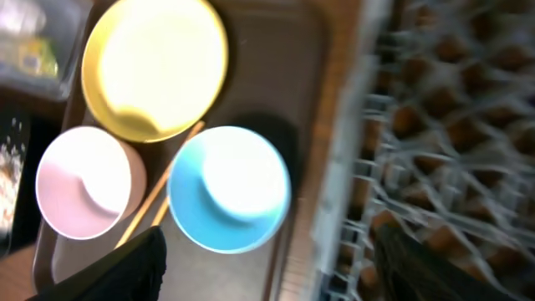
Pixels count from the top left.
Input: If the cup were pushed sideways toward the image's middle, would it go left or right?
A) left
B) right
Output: B)
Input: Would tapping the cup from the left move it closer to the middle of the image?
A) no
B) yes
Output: B)
